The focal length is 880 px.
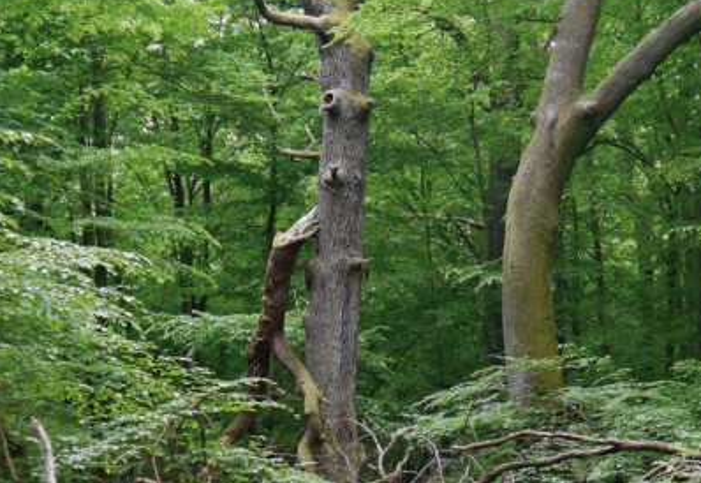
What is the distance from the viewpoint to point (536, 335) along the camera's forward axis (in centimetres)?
857

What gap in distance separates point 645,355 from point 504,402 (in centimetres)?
450

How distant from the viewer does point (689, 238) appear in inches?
419

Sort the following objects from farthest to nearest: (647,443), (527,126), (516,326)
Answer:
1. (527,126)
2. (516,326)
3. (647,443)

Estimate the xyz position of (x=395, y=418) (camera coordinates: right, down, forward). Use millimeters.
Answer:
(706, 2654, 13356)

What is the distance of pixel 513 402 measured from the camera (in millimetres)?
7842

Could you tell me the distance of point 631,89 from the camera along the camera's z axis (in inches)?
338

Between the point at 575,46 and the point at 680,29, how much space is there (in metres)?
1.07

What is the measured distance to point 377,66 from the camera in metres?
13.5

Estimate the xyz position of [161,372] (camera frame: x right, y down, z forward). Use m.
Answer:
(-1.52, 1.07, 7.56)

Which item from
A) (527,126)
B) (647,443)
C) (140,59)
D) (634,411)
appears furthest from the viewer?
(140,59)

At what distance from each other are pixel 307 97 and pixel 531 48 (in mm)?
4544

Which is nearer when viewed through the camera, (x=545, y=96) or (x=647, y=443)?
(x=647, y=443)

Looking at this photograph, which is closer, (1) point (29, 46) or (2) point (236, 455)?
(2) point (236, 455)

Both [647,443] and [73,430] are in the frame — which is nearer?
[647,443]

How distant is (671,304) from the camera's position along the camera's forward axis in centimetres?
1236

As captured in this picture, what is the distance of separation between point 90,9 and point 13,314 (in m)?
5.85

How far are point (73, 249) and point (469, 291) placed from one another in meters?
8.41

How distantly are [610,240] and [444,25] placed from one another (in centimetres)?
653

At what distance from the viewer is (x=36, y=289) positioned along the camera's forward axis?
5942 millimetres

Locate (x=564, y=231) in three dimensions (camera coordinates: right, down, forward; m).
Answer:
(3.77, -0.17, 15.12)

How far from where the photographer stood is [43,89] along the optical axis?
1187 cm

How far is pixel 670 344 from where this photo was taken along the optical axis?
1172 centimetres
